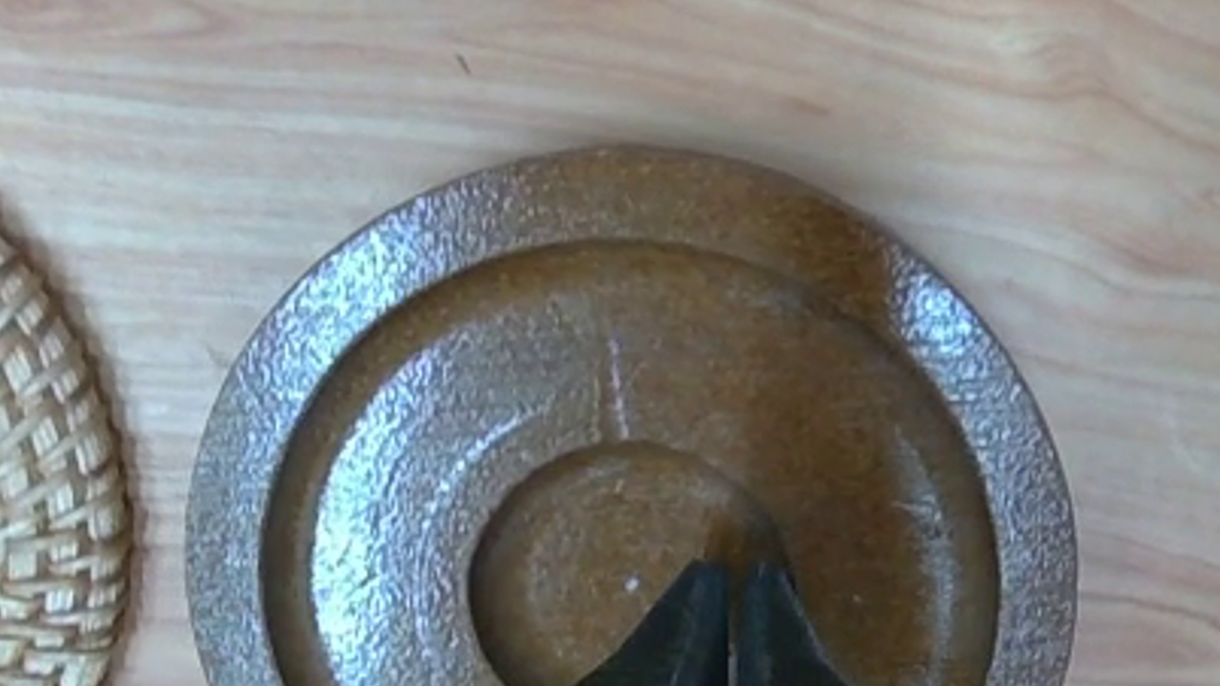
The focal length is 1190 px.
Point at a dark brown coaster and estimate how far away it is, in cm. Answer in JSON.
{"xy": [593, 371], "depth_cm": 14.4}
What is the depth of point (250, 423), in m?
0.144
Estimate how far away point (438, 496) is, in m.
0.148
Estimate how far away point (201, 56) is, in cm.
13.8
